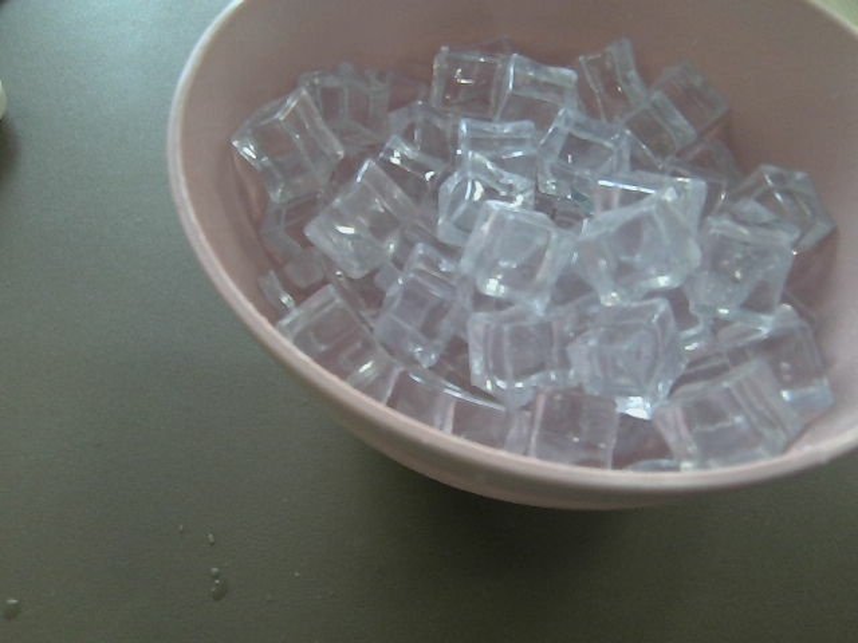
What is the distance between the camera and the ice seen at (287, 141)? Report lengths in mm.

186 mm.

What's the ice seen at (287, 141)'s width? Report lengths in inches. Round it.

1 in.

